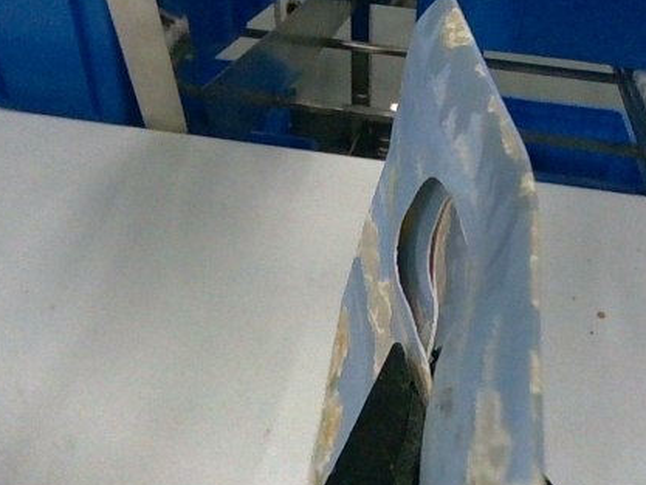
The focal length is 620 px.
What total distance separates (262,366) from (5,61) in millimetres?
414

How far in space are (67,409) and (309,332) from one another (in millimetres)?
138

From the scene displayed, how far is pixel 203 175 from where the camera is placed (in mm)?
472

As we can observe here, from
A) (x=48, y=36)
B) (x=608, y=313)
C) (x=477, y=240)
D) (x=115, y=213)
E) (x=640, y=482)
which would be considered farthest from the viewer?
(x=48, y=36)

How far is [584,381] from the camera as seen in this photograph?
340 mm

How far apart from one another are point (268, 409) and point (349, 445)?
0.276 meters

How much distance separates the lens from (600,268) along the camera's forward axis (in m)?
0.394

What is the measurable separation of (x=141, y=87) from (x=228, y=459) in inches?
11.49

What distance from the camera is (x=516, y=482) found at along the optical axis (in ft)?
0.209

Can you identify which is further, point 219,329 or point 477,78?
point 219,329

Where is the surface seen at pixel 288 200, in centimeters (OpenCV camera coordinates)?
(-2.4, -3.0, 45.1)

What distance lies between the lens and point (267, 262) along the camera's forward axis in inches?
16.24

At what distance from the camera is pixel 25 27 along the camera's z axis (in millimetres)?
551

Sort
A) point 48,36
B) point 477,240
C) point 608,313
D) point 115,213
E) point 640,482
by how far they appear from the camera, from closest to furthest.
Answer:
point 477,240 → point 640,482 → point 608,313 → point 115,213 → point 48,36

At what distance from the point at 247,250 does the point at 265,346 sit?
78 millimetres

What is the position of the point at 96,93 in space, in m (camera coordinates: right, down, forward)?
(-0.206, -0.136, 0.574)

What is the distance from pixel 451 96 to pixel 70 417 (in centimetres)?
31.5

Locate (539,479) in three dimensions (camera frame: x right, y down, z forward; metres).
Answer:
(0.022, 0.024, 0.063)

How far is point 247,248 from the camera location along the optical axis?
0.422m

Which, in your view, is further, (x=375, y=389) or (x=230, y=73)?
(x=230, y=73)

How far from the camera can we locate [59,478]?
32.2cm

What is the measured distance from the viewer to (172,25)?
44.7 centimetres

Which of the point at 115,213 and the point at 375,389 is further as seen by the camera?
the point at 115,213
